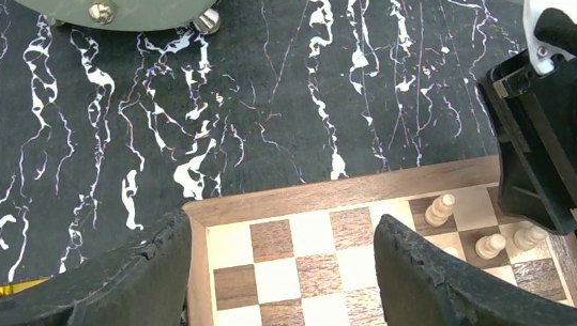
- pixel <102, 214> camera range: 39cm
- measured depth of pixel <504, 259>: 33cm
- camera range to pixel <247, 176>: 39cm
